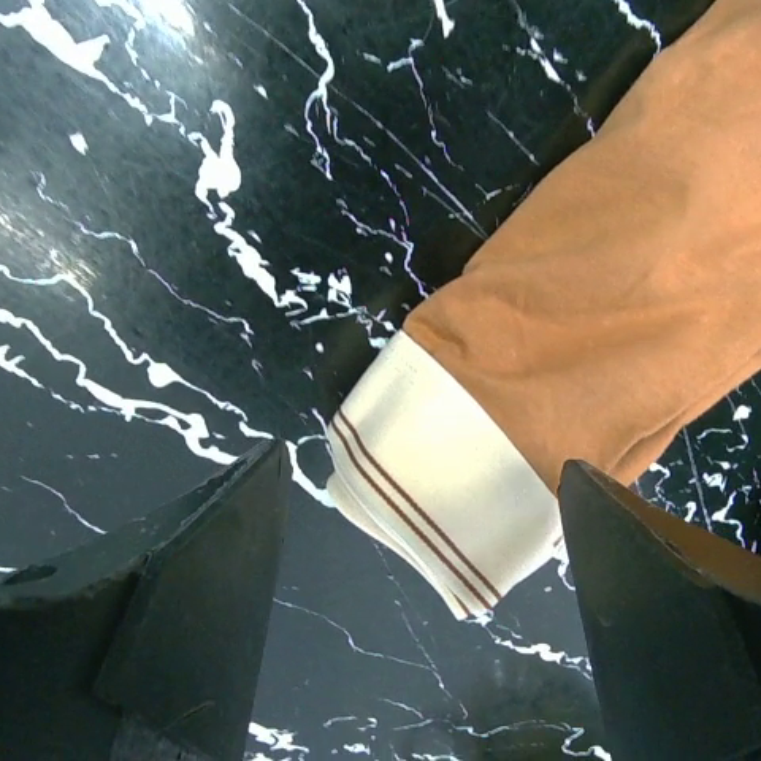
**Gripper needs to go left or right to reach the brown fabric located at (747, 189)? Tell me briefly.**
Right.

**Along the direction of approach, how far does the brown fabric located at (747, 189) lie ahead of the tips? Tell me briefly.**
5.0 centimeters ahead.

